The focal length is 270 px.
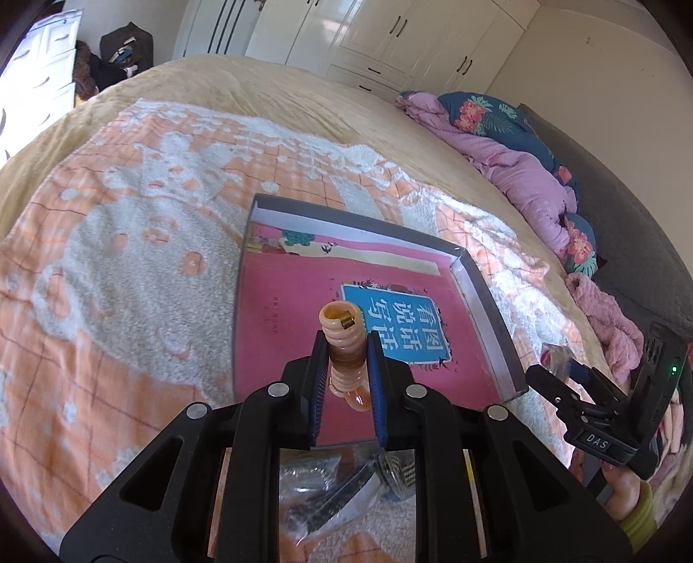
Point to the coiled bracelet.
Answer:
(344, 347)

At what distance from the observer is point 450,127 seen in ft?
3.930

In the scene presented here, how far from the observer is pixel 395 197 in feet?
1.487

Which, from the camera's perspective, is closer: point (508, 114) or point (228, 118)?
point (228, 118)

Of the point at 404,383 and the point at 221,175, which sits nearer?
the point at 404,383

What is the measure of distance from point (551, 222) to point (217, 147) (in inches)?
45.83

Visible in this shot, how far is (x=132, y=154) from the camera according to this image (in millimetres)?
250

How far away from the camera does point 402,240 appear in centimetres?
33.9

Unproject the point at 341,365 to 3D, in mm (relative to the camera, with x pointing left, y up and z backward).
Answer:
(2, -39, -111)

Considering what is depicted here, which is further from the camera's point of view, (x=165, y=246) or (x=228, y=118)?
(x=228, y=118)

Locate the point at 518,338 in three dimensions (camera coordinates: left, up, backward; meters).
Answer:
(-0.267, -0.097, -0.344)

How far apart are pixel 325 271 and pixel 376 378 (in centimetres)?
19.4

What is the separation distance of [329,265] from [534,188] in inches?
43.46

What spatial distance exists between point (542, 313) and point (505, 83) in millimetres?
2813

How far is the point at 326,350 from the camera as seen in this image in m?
0.102

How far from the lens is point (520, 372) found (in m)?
0.255

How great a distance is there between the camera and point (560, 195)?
86.5 centimetres

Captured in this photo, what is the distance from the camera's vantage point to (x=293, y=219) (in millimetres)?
282
